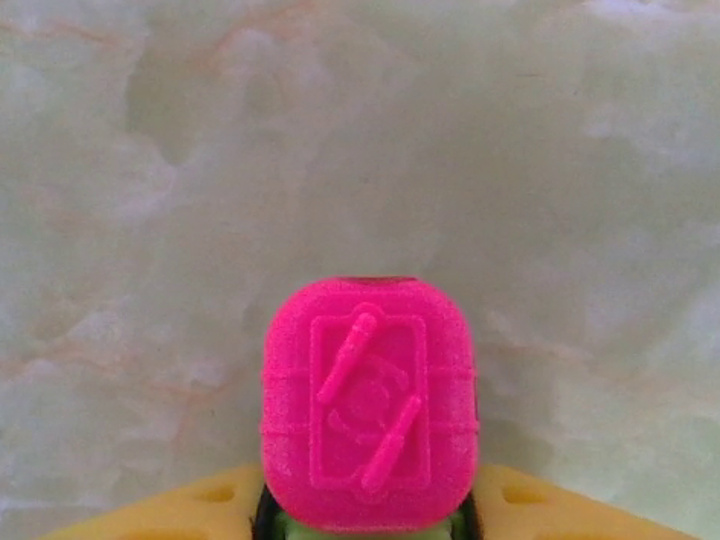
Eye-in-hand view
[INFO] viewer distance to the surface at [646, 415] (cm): 9.8
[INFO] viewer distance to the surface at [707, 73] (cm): 10.5
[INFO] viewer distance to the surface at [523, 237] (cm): 10.2
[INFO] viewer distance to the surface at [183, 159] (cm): 10.3
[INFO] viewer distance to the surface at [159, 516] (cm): 7.2
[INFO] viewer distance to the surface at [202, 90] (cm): 10.4
